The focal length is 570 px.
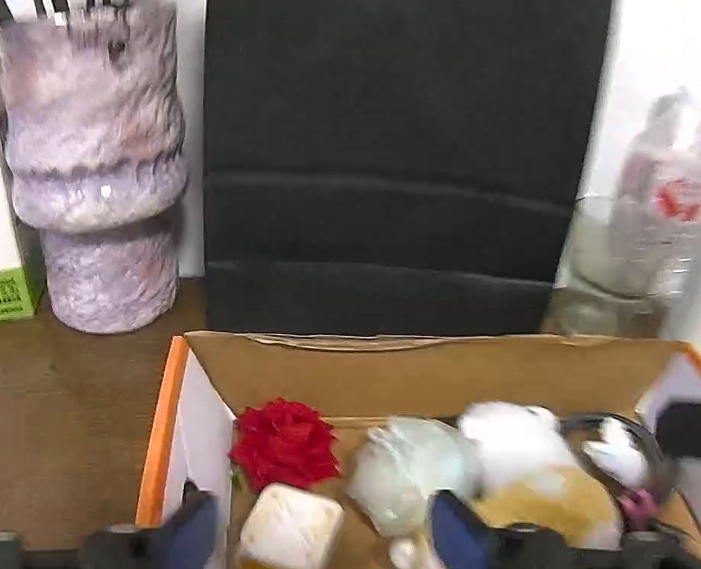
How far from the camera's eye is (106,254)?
0.368 meters

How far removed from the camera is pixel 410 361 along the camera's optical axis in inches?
12.28

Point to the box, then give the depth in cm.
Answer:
(170,415), 24.1 cm

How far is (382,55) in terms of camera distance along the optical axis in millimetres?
321

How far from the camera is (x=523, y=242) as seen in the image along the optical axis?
1.248 feet

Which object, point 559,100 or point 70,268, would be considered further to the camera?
point 70,268

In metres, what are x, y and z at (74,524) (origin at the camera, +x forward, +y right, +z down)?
(0.255, -0.146, 0.123)

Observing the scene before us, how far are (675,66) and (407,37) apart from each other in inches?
10.93

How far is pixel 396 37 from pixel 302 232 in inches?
5.54

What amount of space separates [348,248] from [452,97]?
0.121 metres

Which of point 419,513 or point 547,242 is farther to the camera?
point 547,242

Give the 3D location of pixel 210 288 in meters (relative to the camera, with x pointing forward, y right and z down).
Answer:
(0.385, -0.096, 0.002)

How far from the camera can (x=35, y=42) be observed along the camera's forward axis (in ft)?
0.909

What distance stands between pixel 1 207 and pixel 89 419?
0.174 metres

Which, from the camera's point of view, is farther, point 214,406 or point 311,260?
point 311,260

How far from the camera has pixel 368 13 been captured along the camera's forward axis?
1.011 ft

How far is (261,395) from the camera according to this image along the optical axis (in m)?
0.312

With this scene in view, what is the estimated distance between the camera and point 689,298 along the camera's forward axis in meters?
0.399
